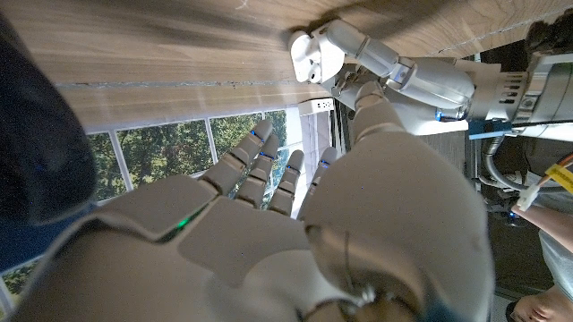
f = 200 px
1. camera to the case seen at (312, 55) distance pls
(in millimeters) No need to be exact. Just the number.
187
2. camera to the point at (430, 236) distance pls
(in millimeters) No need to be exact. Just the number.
50
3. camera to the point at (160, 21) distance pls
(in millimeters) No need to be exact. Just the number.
131
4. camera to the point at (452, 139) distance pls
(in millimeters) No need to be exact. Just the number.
1532
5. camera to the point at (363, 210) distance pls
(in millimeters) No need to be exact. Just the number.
56
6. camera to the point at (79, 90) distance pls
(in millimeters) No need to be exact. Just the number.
211
